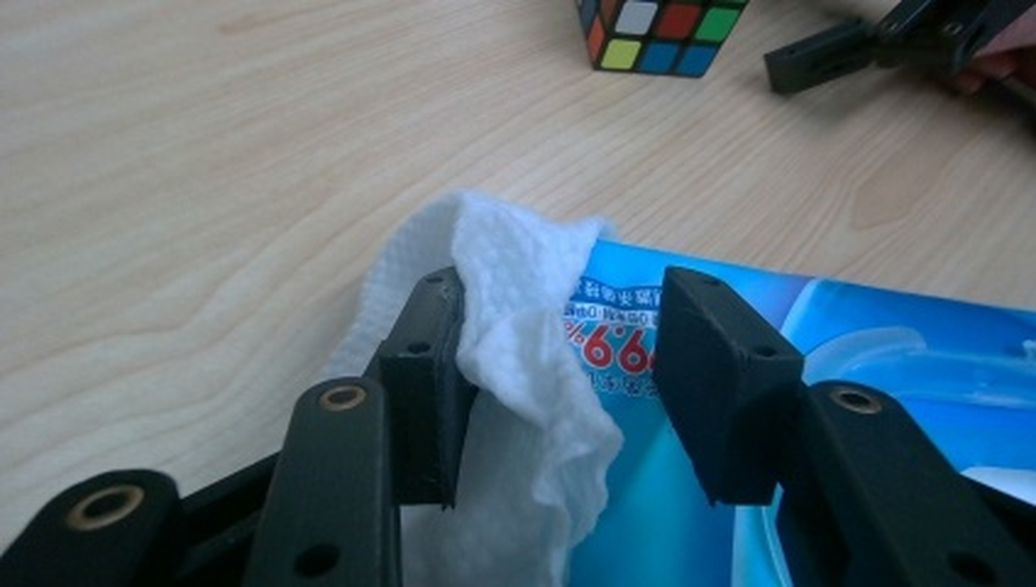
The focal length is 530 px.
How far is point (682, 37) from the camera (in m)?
0.230
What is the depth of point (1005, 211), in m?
0.250
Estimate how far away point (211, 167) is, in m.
0.183
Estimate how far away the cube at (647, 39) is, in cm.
23.2
